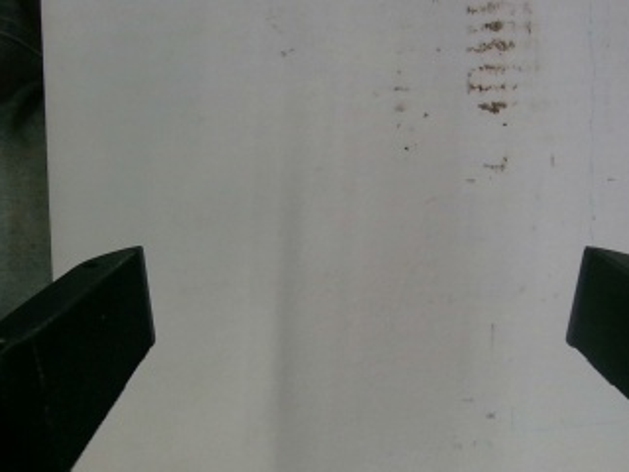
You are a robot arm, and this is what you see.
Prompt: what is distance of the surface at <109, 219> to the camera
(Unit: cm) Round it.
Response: 22 cm

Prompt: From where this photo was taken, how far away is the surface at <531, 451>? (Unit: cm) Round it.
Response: 25 cm

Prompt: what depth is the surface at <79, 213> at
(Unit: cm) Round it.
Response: 22 cm

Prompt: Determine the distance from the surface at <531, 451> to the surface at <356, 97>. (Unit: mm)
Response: 231 mm

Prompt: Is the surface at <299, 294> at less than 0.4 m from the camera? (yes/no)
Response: yes

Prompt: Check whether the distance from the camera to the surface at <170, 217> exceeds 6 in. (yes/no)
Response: yes

